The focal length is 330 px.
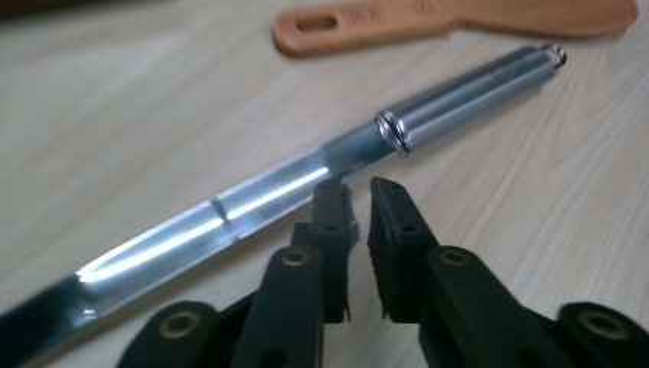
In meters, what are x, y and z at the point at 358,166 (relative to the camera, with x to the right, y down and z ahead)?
(0.013, -0.006, 0.118)

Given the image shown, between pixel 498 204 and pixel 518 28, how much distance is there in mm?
104

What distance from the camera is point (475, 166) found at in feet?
0.484

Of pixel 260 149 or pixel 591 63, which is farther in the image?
pixel 591 63

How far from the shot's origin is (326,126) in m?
0.143

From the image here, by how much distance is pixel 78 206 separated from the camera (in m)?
0.115

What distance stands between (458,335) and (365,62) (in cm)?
13.4

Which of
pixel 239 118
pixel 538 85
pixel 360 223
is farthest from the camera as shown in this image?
pixel 538 85

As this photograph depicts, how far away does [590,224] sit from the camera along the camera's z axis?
14.6 cm

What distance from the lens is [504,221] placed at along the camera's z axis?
0.459 ft

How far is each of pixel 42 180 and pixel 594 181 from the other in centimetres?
23.1

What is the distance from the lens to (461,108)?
0.143 m

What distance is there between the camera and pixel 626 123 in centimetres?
17.3

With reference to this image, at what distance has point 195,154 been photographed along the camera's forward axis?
0.422ft

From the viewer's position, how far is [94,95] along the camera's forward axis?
13.1cm

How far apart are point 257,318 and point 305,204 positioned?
0.058 m

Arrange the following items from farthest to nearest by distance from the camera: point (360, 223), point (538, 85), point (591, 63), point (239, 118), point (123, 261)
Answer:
point (591, 63), point (538, 85), point (239, 118), point (360, 223), point (123, 261)

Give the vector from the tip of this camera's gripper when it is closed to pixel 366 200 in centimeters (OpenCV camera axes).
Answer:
(0.5, -0.1, 0.9)

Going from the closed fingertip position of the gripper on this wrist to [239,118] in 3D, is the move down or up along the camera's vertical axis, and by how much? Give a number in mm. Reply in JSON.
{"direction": "up", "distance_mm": 33}

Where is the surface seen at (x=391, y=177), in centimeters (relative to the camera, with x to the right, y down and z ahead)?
(2.7, -0.2, 13.1)

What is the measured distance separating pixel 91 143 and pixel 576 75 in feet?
0.780

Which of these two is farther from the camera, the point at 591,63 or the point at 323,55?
the point at 591,63

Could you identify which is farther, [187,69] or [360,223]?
[187,69]

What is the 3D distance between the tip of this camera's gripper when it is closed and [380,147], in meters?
0.025

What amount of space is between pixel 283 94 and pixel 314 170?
5.1 cm

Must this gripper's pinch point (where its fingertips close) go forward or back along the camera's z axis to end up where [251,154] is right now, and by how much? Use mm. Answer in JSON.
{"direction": "forward", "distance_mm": 20}

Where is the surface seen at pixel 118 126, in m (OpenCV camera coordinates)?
(-0.080, -0.022, 0.128)
